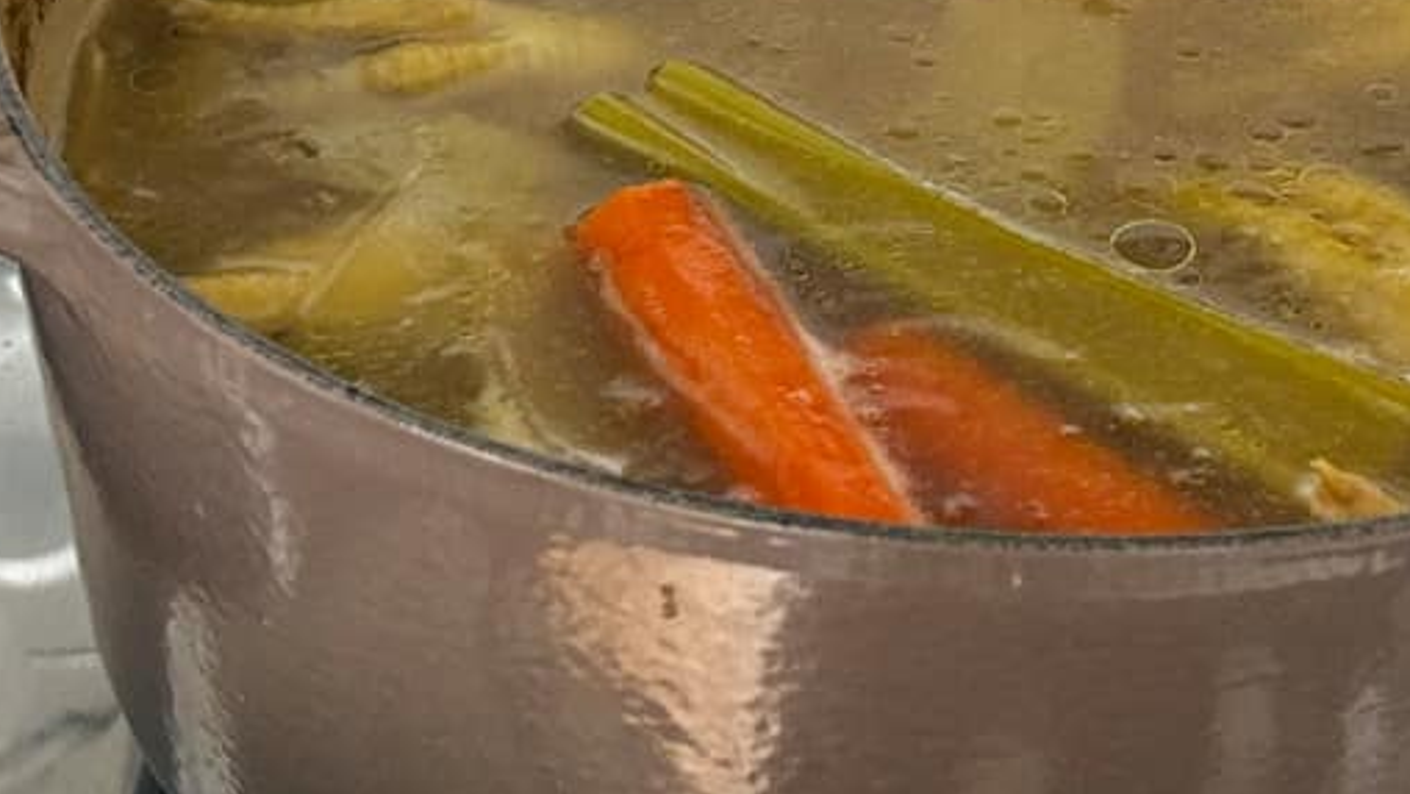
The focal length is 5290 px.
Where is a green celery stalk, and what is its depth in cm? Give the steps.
Pixel: (1022, 287)
Opposite edges: (598, 98), (1389, 453)
Size in the image = sqrt((1389 - 598)^2 + (453 - 98)^2) = 867 px
Real size ≈ 11.9 cm
Depth = focal length * real size / size in the image = 5290 * 11.9 / 867 = 72.6 cm
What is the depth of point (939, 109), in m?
0.775
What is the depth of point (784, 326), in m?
0.717
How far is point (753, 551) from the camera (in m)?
0.600
